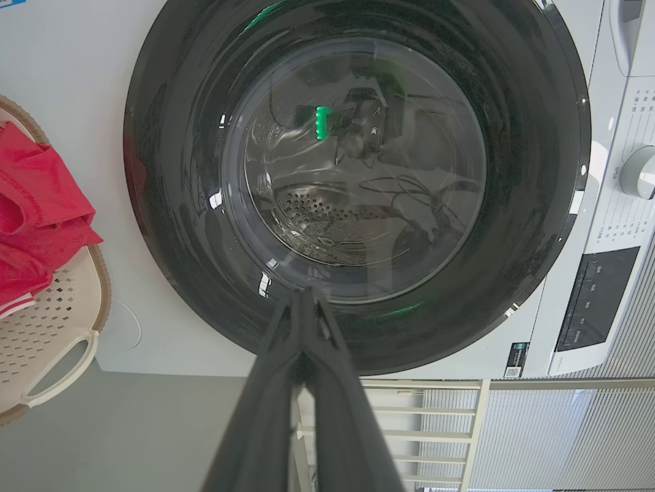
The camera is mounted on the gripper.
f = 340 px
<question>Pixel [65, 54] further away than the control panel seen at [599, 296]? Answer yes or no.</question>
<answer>No</answer>
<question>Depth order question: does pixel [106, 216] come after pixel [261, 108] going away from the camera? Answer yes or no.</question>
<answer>Yes</answer>
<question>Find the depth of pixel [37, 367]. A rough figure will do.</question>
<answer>About 33 centimeters</answer>
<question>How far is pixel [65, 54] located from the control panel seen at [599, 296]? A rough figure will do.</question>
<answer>About 66 centimeters</answer>
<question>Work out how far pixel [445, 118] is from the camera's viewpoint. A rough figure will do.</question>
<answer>About 33 centimeters</answer>
